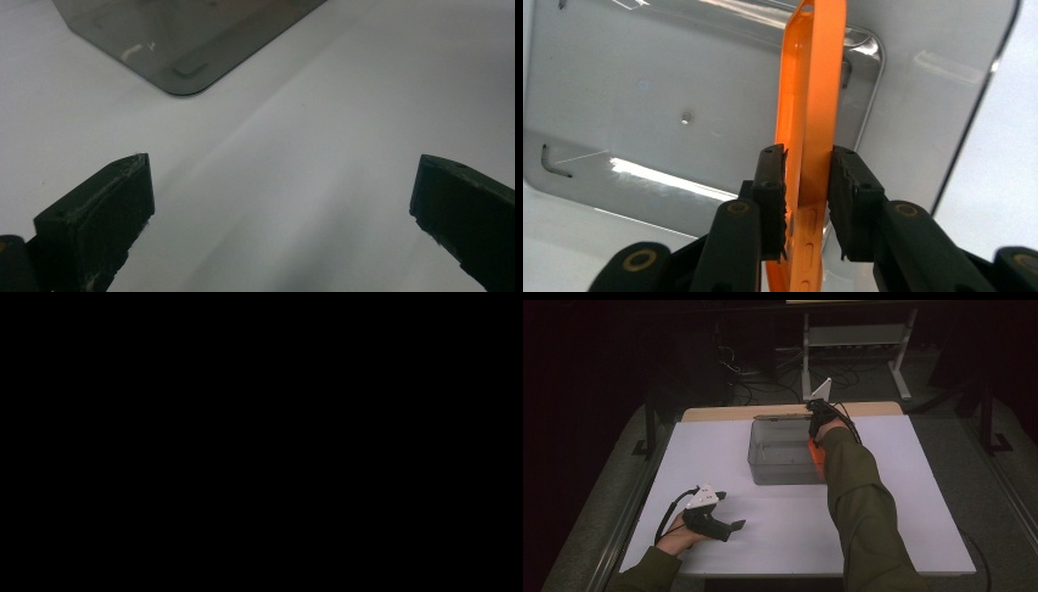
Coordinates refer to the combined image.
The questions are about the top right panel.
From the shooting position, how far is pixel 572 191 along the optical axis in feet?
0.615

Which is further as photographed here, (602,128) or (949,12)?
(602,128)

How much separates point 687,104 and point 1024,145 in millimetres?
215

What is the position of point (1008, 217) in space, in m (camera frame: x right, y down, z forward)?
(0.151, 0.046, 0.173)

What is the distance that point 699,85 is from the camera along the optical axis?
17.0 centimetres

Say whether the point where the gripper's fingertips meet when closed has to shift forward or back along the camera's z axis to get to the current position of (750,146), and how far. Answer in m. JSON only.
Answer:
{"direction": "forward", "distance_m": 0.062}

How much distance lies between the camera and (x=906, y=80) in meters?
0.162

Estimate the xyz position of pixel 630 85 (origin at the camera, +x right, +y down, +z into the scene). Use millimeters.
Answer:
(-98, -40, 172)

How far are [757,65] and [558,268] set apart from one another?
215 millimetres

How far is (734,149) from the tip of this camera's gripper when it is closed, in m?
0.074

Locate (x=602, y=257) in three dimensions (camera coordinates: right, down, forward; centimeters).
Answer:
(-13.4, 8.3, 19.7)

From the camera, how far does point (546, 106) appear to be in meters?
0.178

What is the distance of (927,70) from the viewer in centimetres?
16.0

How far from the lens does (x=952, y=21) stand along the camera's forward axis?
0.155 m

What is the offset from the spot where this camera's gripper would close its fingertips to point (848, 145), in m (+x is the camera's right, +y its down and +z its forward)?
(0.035, -0.009, 0.059)

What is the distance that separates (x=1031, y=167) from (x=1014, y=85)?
5.4 cm

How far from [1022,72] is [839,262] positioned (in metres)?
0.165

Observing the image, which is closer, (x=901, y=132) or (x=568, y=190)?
(x=901, y=132)

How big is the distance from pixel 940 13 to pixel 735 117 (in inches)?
5.42

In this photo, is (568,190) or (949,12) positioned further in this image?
(568,190)

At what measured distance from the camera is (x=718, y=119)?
17.3 centimetres

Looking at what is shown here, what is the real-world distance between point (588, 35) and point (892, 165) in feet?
0.702

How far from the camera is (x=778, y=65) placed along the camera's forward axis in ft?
0.539

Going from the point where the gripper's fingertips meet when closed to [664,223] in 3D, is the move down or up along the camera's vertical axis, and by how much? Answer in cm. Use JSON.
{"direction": "down", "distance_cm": 4.6}

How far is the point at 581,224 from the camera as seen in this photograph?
193 millimetres
